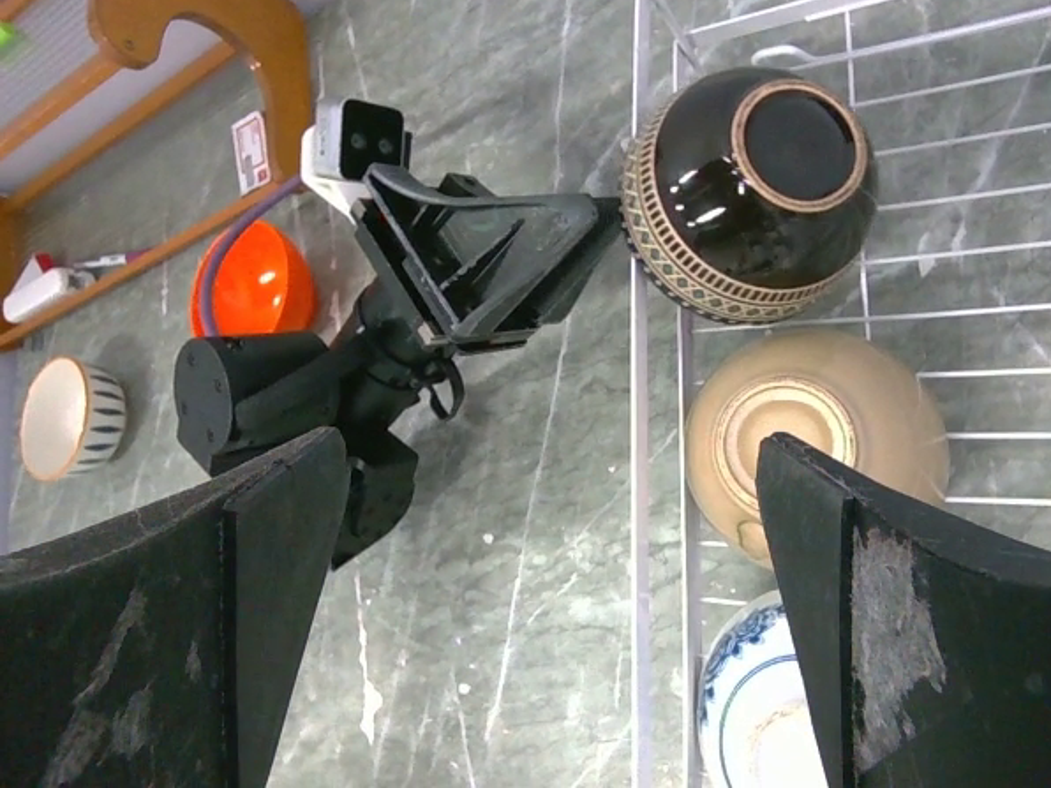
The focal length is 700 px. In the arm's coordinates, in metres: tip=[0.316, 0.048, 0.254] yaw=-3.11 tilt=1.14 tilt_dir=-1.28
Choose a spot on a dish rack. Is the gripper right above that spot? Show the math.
Dish rack: pixel (849, 4)
Spot straight below the gripper: (802, 471)
Gap right in the picture: about 0.047 m
Gap up in the picture: about 0.225 m
Picture right, in the arm's axes = (cos(yaw), sin(yaw)) = (cos(-3.11), sin(-3.11)) = (-1.000, -0.032)
Picture up, in the arm's axes = (-sin(yaw), cos(yaw)) = (0.032, -1.000)
Move = gap right * picture right + gap up * picture up = 0.047 * (-1.000, -0.032) + 0.225 * (0.032, -1.000) = (-0.040, -0.227) m
Target = tip + move = (0.316, 0.048) + (-0.040, -0.227) = (0.276, -0.179) m
Distance to move = sqrt((-0.040)^2 + (-0.227)^2) = 0.230 m
Lined up (within 0.02 m)? 0.230 >= 0.02, so no
